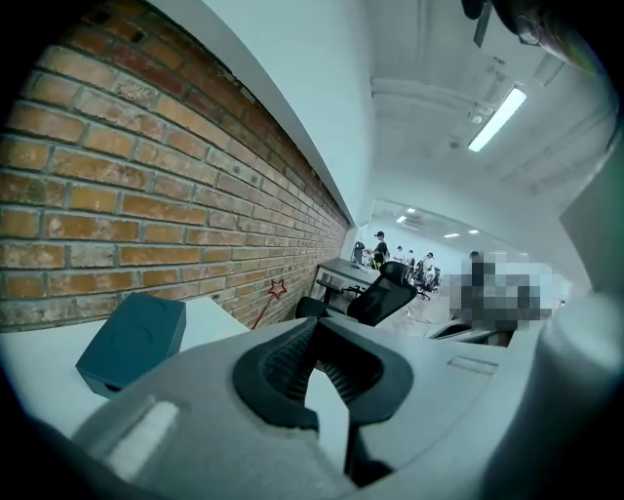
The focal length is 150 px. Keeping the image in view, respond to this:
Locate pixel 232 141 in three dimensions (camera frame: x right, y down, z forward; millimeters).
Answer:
(-252, -332, 362)

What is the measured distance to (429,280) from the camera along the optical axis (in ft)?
13.325

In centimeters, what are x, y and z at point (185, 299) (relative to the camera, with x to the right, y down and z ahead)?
(-40.9, 16.3, 36.9)

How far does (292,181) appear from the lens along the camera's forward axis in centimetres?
72.0

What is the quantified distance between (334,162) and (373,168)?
230.7 centimetres

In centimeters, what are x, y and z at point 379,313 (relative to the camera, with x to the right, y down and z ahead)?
(48.5, 48.6, 98.2)

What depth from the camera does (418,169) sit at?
2.226m

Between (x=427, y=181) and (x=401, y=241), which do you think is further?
(x=401, y=241)

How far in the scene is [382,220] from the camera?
14.342ft

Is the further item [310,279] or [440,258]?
[440,258]

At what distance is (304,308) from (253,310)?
0.499 metres

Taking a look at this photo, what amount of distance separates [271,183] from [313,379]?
69.4cm

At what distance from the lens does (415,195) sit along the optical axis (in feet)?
7.586

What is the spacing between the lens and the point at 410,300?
0.869m

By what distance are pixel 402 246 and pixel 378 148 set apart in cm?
300.0

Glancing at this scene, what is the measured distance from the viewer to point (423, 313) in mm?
2778

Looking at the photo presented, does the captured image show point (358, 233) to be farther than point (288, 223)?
Yes

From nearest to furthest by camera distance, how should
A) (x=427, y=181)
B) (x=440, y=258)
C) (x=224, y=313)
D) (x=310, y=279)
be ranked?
1. (x=224, y=313)
2. (x=310, y=279)
3. (x=427, y=181)
4. (x=440, y=258)

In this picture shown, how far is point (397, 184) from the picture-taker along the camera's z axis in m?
2.431

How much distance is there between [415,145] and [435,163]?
542 mm

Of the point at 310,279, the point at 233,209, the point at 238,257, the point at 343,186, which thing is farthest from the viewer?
the point at 310,279

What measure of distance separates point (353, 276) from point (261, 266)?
40.96 inches

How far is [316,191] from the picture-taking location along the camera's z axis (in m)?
1.019
